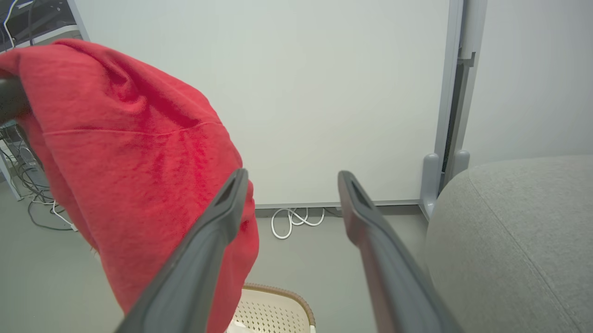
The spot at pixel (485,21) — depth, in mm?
479 millimetres
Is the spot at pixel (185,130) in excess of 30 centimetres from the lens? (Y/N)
N
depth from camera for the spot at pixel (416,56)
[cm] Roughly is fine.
53 centimetres
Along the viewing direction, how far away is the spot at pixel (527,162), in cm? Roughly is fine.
36 centimetres
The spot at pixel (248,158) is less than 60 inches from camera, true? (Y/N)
Y
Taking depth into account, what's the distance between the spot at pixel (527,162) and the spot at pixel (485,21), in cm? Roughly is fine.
34 centimetres
